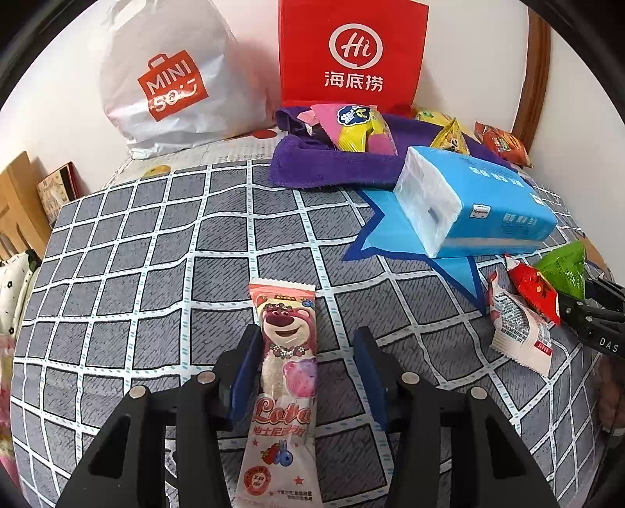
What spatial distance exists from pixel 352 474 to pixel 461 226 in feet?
0.515

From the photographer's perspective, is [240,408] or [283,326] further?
[283,326]

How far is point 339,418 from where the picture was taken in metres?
0.094

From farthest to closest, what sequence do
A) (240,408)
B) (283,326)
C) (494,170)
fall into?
(494,170)
(283,326)
(240,408)

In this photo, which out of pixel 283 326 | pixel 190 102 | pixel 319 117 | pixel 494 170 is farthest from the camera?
pixel 190 102

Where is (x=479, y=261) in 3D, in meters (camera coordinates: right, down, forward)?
(0.144, -0.009, 0.165)

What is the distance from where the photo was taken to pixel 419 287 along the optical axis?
0.146m

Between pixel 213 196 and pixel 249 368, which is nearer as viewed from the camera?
pixel 249 368

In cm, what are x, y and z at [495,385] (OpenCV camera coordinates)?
(10.9, 6.6, 9.7)

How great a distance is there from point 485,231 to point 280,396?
0.172 metres

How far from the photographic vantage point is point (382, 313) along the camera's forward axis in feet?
0.435

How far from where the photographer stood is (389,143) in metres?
0.200

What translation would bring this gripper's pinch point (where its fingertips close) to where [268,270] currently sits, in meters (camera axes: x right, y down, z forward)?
(-0.025, -0.035, 0.021)

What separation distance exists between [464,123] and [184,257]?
67.9 cm

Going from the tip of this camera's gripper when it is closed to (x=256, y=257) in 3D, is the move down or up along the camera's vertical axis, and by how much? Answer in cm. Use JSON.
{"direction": "up", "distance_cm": 4.4}

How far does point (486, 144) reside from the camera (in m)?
0.410

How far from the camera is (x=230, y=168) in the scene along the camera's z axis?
223mm

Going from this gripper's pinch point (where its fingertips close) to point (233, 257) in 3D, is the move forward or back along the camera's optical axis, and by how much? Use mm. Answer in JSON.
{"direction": "forward", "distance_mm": 25}

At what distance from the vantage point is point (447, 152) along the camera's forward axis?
0.161 meters

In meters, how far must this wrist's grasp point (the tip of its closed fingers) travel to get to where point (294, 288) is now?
0.027

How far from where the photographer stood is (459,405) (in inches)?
2.41

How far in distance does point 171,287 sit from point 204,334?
1.72 inches

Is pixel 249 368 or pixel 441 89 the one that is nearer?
pixel 249 368

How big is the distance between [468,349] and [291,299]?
0.364 ft

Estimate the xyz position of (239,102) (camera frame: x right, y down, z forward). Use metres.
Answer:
(-0.100, -0.246, 0.277)

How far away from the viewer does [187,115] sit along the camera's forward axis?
0.841ft

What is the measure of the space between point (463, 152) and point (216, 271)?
0.366 m
